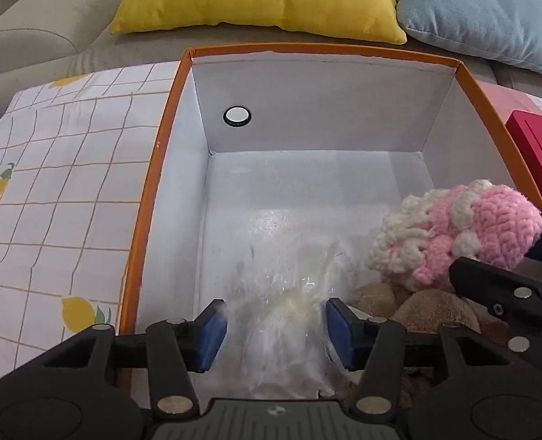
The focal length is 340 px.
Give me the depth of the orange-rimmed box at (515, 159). 6.5 inches
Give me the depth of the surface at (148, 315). 5.5 inches
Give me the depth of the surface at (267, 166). 11.7 inches
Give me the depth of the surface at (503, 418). 1.8 inches
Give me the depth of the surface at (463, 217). 5.5 inches
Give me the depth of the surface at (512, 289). 4.0 inches
